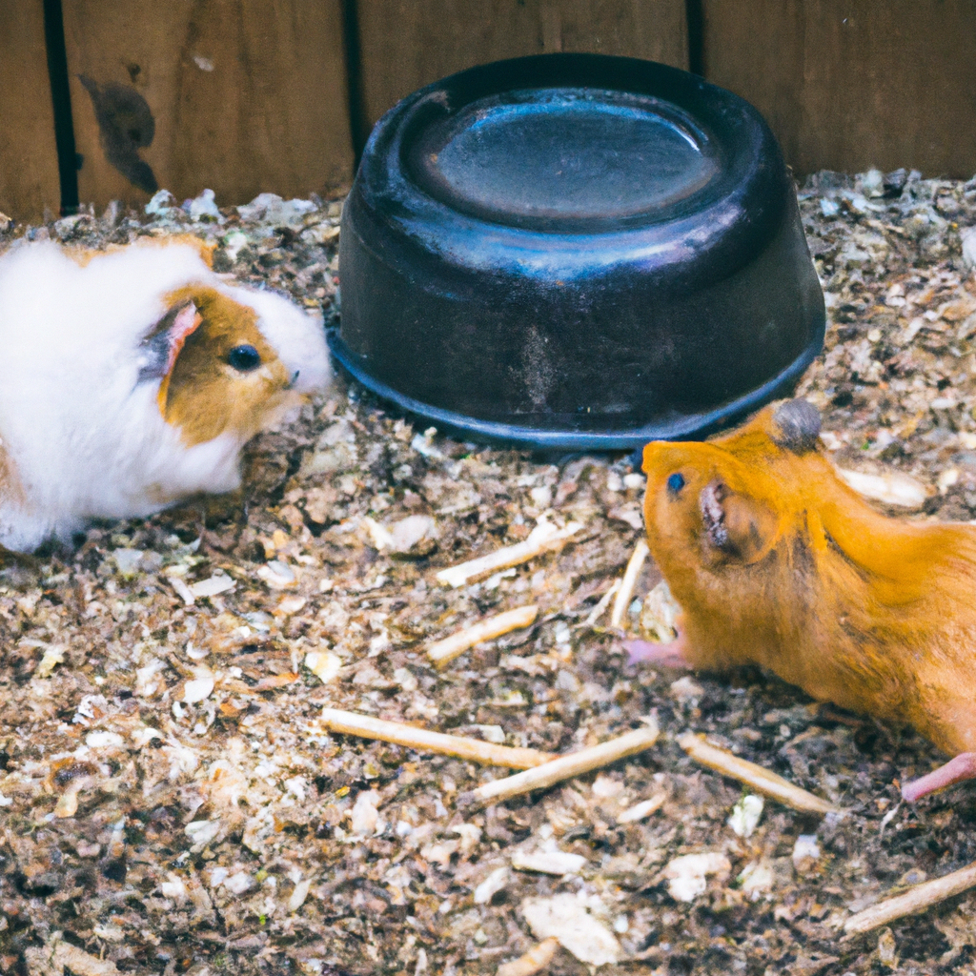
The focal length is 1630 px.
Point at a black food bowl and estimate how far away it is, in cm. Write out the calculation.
Pixel: (575, 257)
Edges: (340, 246), (813, 270)
Size in pixels = √((813 − 340)² + (270 − 246)²) = 474 px
True size ≈ 15.9 cm
Depth = focal length × true size ÷ size in pixels = 1630 × 15.9 ÷ 474 = 54.7 cm
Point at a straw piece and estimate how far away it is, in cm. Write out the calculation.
Pixel: (432, 740)
Edges: (322, 719), (546, 762)
Size in pixels = √((546 − 322)² + (762 − 719)²) = 228 px
True size ≈ 6.7 cm
Depth = focal length × true size ÷ size in pixels = 1630 × 6.7 ÷ 228 = 47.9 cm
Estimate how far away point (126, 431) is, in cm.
53.8
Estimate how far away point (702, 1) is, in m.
0.64
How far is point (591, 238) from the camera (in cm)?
52.6
